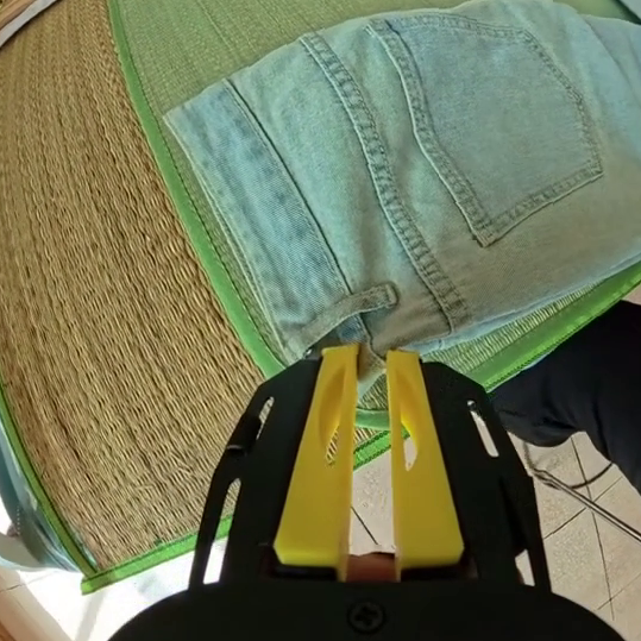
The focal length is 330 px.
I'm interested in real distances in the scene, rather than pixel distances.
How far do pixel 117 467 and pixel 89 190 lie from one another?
0.954ft

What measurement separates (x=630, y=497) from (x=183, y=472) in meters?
1.669

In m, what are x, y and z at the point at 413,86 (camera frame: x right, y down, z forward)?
(0.074, -0.213, 0.255)

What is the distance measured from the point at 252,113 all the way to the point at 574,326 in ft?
1.200

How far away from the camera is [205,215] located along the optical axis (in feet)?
0.973

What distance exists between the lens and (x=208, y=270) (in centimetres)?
29.2

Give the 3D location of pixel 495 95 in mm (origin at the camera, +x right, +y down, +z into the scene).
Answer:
(157, -223, 257)

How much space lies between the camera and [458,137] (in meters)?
0.259

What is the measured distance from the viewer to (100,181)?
313 millimetres

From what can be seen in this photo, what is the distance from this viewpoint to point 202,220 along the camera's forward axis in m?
0.296

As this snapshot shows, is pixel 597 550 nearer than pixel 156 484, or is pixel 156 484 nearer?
pixel 156 484

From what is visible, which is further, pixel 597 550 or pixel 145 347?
pixel 597 550

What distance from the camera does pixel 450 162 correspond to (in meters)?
0.259

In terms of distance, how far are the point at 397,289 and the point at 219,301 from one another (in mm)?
153

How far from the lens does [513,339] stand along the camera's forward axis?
0.899 ft

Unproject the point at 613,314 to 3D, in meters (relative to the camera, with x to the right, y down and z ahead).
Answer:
(0.343, -0.019, 0.300)

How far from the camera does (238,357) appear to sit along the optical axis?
285mm

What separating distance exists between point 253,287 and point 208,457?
0.154 m

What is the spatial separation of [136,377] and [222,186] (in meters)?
0.190

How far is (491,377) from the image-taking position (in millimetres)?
269
